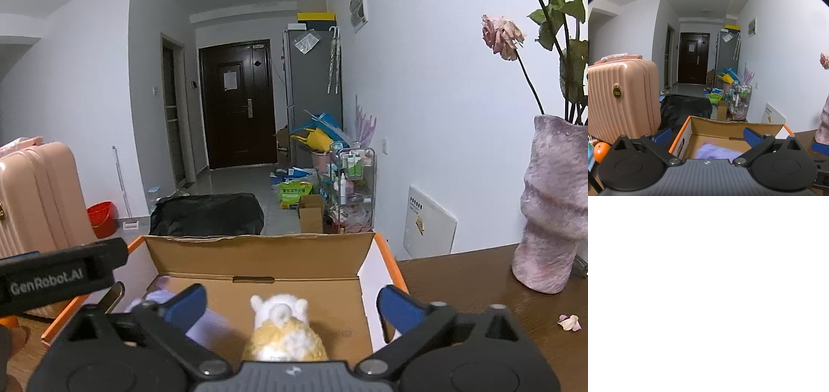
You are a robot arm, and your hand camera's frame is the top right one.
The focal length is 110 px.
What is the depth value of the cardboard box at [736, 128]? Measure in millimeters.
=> approx. 346 millimeters
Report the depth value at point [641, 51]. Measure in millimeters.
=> approx. 2058 millimeters
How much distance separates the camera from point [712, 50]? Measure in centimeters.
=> approx. 416.3 centimeters
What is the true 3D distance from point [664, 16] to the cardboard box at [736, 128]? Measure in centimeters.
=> approx. 318.1 centimeters
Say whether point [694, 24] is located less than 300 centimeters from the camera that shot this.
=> no
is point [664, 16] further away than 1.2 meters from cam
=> yes
